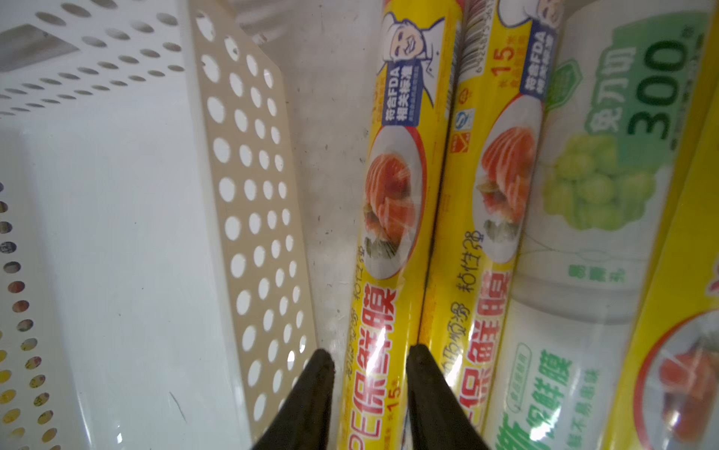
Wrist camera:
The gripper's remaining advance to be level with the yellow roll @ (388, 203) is 1.9 inches.
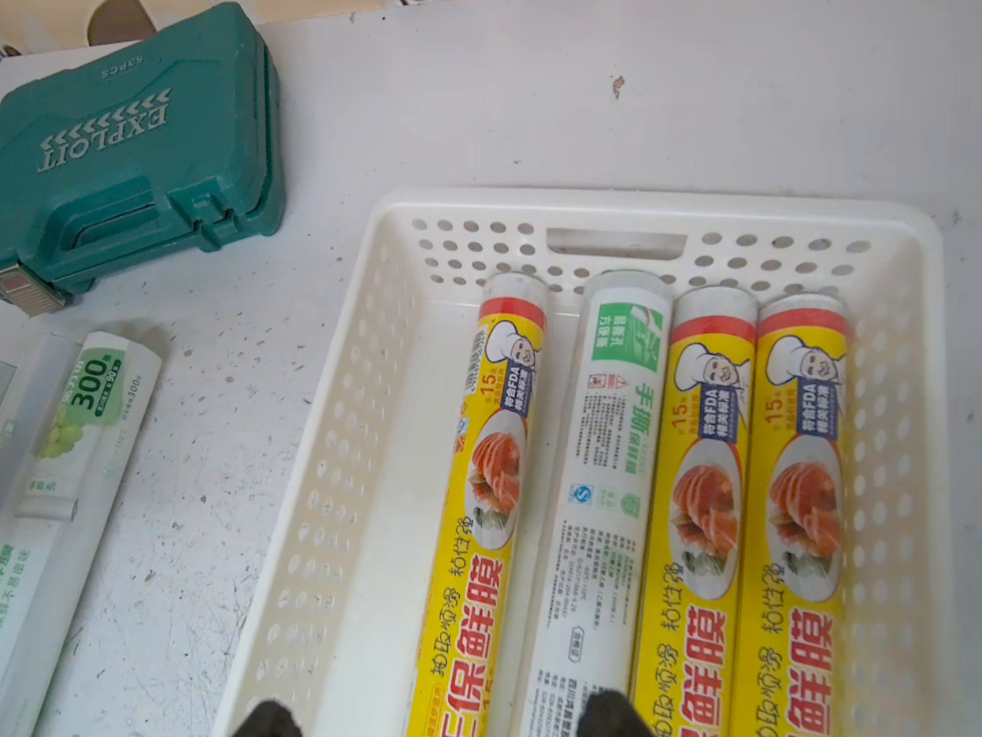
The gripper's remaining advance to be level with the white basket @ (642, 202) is 8.4 inches.
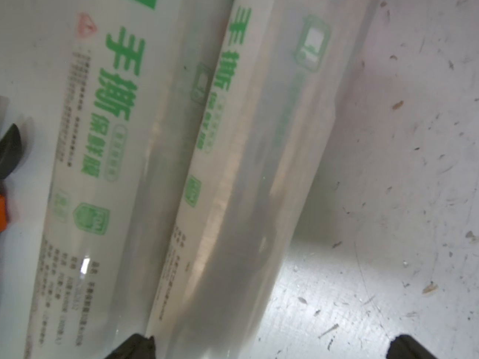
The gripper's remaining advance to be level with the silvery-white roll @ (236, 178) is 0.6 inches.
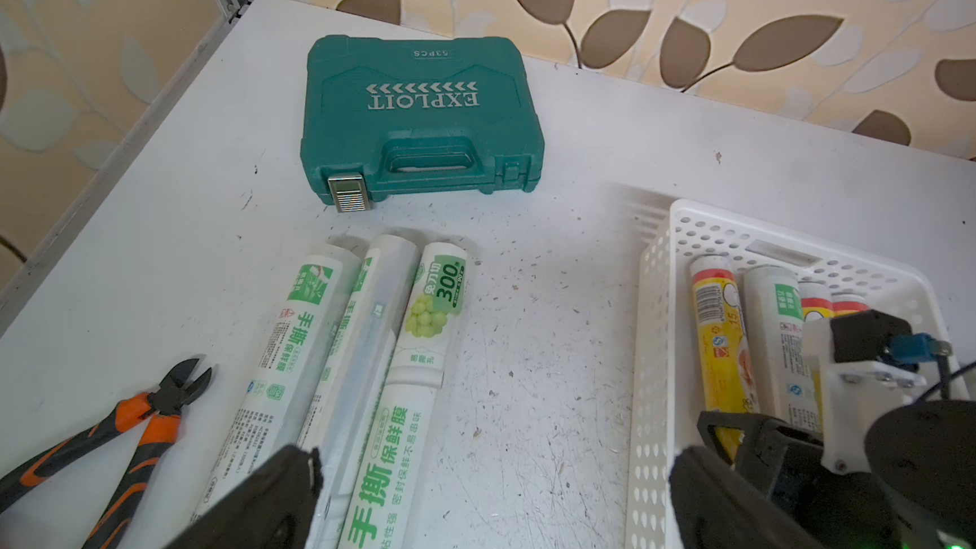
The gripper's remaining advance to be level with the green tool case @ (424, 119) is 13.6 inches.
